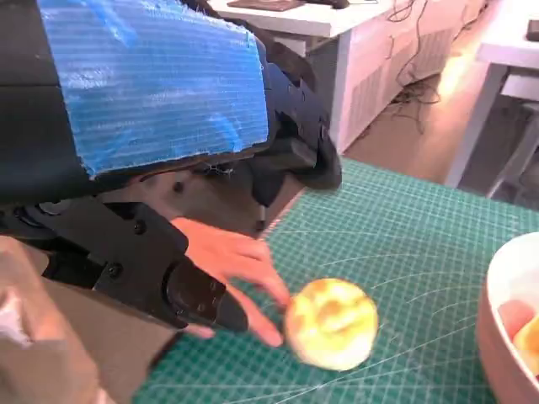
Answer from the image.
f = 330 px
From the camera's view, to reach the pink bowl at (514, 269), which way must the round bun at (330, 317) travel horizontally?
right
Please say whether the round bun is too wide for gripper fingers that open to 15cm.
no
